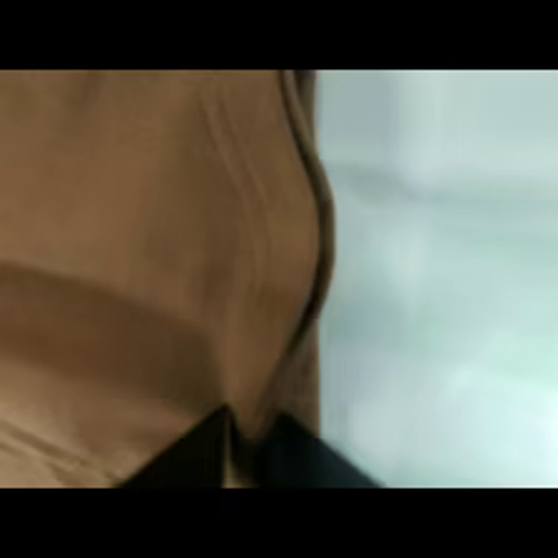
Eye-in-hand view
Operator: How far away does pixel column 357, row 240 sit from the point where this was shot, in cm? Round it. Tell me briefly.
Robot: From the lens, pixel column 357, row 240 is about 16 centimetres away.
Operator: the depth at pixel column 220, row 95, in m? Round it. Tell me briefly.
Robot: The depth of pixel column 220, row 95 is 0.16 metres.
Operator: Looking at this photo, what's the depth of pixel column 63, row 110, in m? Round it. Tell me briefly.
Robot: The distance between the lens and pixel column 63, row 110 is 0.19 metres.
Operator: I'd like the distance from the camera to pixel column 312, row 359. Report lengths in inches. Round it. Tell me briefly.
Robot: The camera sees pixel column 312, row 359 at a depth of 8 inches.
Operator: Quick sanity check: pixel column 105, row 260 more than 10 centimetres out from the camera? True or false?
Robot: True
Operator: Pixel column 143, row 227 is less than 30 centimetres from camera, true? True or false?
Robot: True
